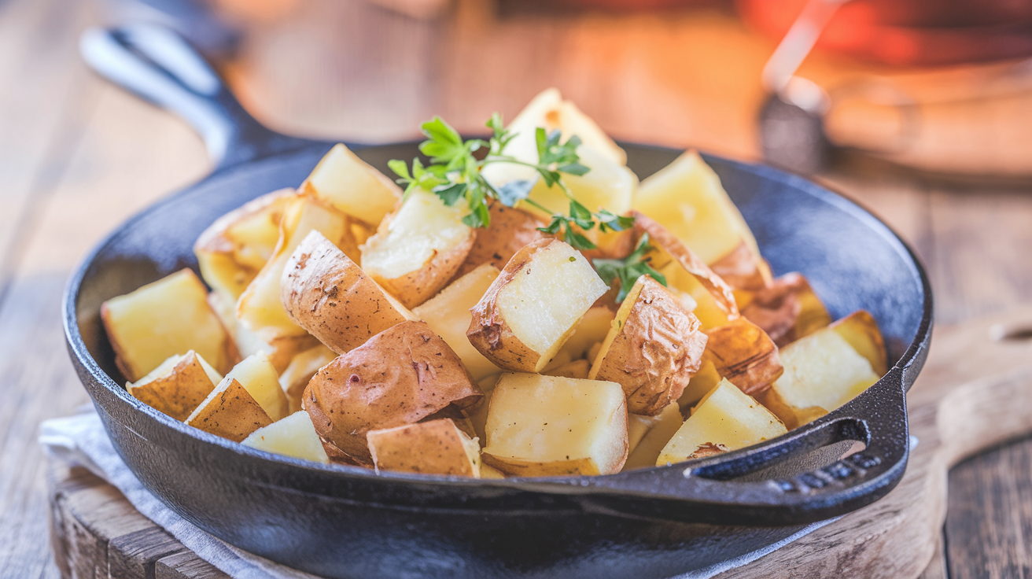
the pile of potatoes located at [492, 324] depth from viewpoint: 30 centimeters
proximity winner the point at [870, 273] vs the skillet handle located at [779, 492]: The skillet handle located at [779, 492]
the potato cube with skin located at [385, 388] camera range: 30 centimeters
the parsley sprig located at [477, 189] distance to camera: 34 centimeters
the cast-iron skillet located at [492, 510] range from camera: 28 centimeters
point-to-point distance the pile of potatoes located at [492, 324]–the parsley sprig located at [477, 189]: 5 centimeters
